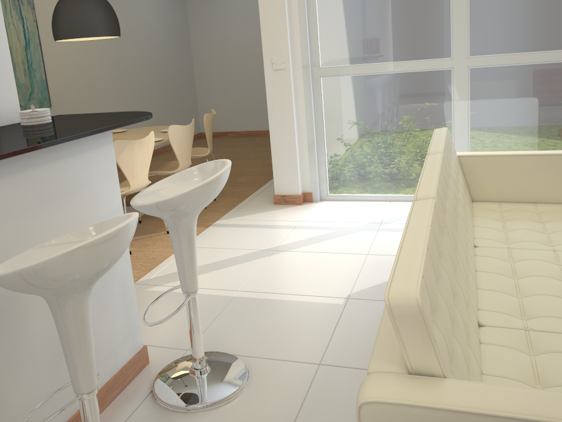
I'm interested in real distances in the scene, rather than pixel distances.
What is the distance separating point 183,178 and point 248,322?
100 centimetres

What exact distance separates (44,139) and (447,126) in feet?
12.0

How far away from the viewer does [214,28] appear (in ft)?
30.6

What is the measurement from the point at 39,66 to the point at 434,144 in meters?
5.03

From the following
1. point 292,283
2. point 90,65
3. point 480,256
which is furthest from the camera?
point 90,65

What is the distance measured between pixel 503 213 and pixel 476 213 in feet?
0.47

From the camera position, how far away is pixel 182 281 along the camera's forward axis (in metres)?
2.41

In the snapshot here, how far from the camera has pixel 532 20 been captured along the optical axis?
4.32 metres

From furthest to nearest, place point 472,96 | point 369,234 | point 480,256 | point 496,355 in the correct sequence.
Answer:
point 472,96 > point 369,234 > point 480,256 > point 496,355

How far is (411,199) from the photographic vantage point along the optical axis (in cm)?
505

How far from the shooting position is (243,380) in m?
2.52

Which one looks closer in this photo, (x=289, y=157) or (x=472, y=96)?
(x=472, y=96)

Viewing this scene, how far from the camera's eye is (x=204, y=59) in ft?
31.4

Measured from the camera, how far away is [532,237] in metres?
2.76

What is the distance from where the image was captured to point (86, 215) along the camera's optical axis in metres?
2.29

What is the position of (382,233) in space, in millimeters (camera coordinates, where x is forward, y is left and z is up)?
(4295, -793, -174)

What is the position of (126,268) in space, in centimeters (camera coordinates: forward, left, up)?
(258, 73, -27)

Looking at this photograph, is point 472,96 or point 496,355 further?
point 472,96

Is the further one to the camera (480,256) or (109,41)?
(109,41)

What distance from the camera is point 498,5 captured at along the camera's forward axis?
171 inches

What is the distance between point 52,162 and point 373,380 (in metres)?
1.49

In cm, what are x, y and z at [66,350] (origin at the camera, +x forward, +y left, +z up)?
(171, 66, -43)

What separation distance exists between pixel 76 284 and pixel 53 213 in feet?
2.15
